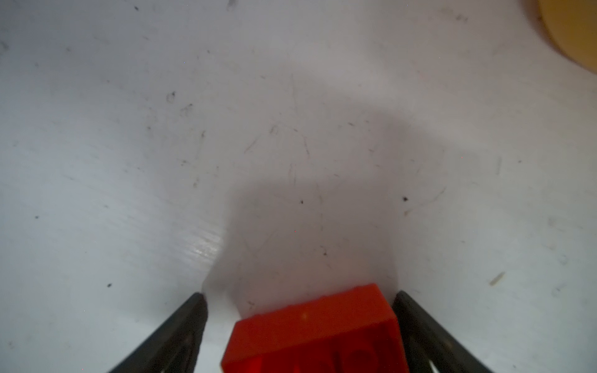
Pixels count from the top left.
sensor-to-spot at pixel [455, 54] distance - 8.2 cm
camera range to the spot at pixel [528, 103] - 8.4 cm
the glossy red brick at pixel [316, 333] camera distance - 7.6 cm
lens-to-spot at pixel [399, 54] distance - 8.2 cm
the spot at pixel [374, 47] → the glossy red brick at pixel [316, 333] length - 10.3 cm
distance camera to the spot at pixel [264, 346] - 7.7 cm
